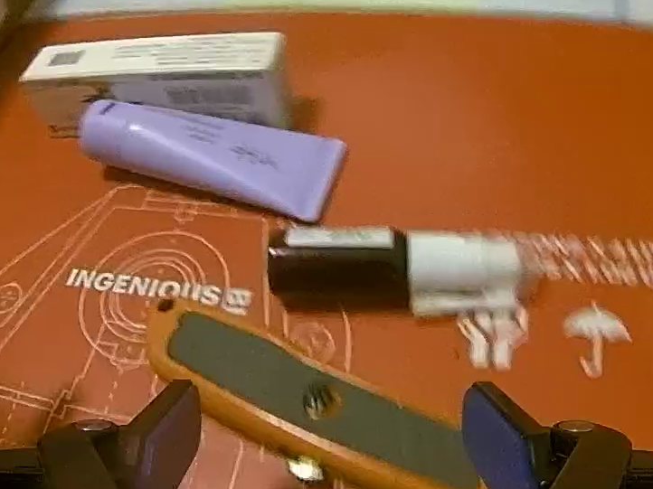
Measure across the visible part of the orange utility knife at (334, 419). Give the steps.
Actual size ≈ 2.6 cm
Edges: (314, 460), (354, 381)
Apparent size = √((354 − 314)² + (460 − 381)²) = 89 px
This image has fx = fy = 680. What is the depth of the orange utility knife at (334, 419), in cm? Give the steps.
Distance from the camera = focal length × actual size ÷ apparent size = 680 × 2.6 ÷ 89 = 19.9 cm
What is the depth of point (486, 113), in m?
0.292
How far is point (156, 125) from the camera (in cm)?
27.5
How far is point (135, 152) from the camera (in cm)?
27.6
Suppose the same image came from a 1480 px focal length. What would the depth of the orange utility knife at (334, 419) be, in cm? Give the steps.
Distance from the camera = focal length × actual size ÷ apparent size = 1480 × 2.6 ÷ 89 = 43.2 cm
